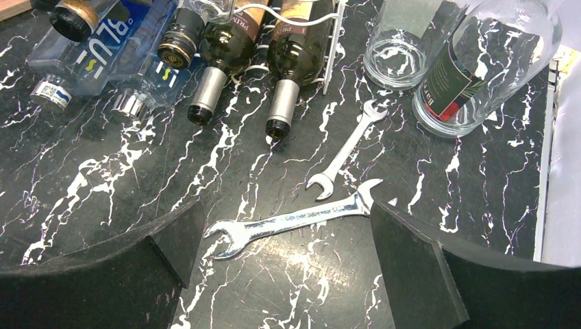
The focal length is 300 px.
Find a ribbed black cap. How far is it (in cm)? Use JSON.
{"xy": [277, 127], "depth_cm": 33.8}
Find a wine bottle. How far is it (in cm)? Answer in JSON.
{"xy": [229, 41], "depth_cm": 36.2}
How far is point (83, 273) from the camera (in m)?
0.06
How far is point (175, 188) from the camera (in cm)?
35.4
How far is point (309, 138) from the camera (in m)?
0.39
